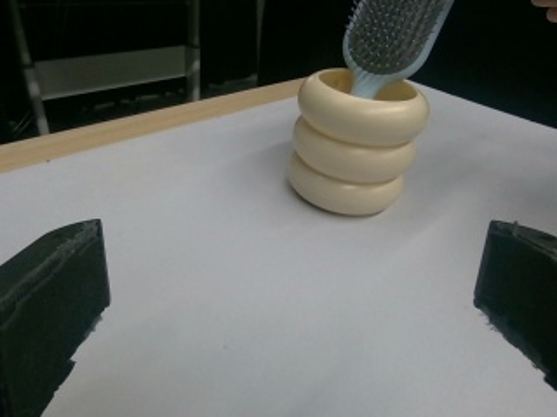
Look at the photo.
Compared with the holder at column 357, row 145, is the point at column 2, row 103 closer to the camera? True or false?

False

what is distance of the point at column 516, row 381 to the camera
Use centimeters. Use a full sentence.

The point at column 516, row 381 has a depth from the camera of 22.2cm.

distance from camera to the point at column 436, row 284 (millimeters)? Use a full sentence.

From the viewpoint of this photo, the point at column 436, row 284 is 276mm away.

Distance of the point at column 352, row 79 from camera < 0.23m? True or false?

False

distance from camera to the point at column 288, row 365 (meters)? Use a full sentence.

Along the camera's viewing axis, the point at column 288, row 365 is 0.208m out.

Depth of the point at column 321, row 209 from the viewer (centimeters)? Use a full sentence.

Along the camera's viewing axis, the point at column 321, row 209 is 33.1cm out.

